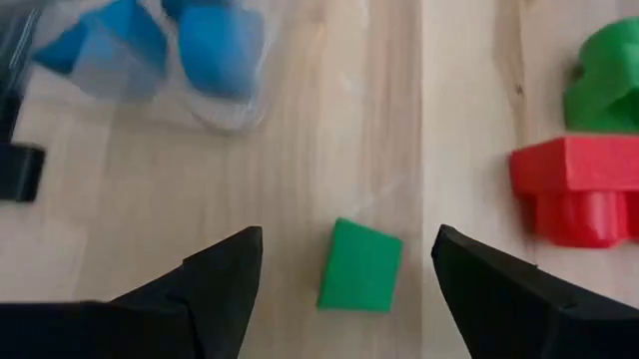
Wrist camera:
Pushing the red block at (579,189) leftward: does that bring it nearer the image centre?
yes
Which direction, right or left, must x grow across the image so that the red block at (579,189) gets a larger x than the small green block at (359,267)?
right
